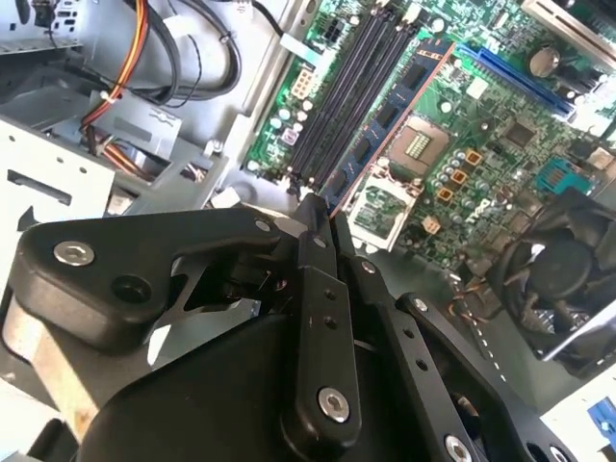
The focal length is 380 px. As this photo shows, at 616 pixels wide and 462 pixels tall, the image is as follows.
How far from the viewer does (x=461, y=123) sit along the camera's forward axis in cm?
30.0

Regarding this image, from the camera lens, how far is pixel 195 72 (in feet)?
0.976

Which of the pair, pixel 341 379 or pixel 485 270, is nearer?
pixel 341 379

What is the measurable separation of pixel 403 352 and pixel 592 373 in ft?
0.693

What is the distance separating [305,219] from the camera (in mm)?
136

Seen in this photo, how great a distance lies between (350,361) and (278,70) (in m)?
0.265

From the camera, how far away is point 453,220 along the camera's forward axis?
33.6cm

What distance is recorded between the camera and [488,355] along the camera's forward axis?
11.54 inches

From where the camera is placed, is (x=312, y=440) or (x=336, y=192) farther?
(x=336, y=192)

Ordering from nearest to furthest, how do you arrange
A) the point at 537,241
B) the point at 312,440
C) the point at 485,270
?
the point at 312,440
the point at 537,241
the point at 485,270

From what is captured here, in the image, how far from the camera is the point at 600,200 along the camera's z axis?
278mm

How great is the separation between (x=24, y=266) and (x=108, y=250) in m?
0.014

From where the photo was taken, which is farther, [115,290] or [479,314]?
[479,314]

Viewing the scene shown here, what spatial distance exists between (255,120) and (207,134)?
0.145 ft

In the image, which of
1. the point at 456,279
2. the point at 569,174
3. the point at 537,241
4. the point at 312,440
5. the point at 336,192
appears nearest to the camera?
the point at 312,440

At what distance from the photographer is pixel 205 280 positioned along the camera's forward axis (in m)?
0.097

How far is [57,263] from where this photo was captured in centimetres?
6.5

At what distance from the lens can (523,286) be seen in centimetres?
27.3

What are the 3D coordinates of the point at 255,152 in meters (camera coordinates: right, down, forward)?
(-0.043, -0.064, 0.315)

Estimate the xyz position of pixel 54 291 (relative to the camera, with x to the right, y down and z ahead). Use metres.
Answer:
(-0.042, 0.010, 0.063)

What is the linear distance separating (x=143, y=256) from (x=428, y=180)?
11.30 inches

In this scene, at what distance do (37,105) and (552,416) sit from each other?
37.7 centimetres

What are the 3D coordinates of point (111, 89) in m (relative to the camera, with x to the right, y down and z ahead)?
(-0.129, -0.092, 0.247)
